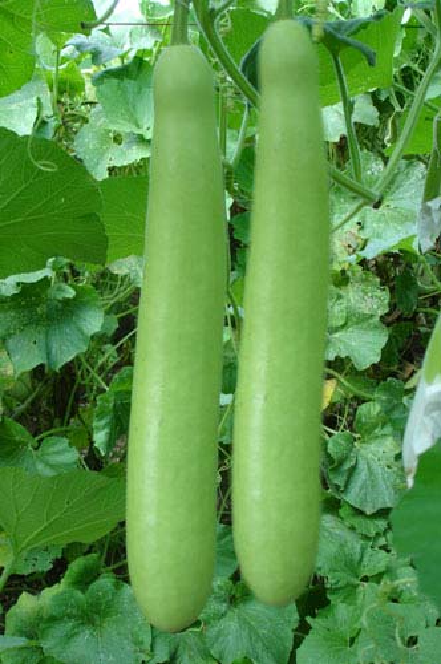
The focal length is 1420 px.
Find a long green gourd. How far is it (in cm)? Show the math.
Location: (179, 352)
Edges: (168, 627), (187, 45)
Apparent size = √((187 - 168)² + (627 - 45)²) = 582 px
Real size ≈ 45.3 cm
Distance = focal length · real size / apparent size = 1420 · 45.3 / 582 = 110.5 cm
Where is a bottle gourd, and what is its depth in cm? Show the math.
Location: (284, 327)
Edges: (272, 602), (292, 20)
Apparent size = √((292 - 272)² + (602 - 20)²) = 582 px
Real size ≈ 44.7 cm
Distance = focal length · real size / apparent size = 1420 · 44.7 / 582 = 109.1 cm
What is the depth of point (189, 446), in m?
1.092
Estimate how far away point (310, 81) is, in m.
1.117
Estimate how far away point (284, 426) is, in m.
1.076
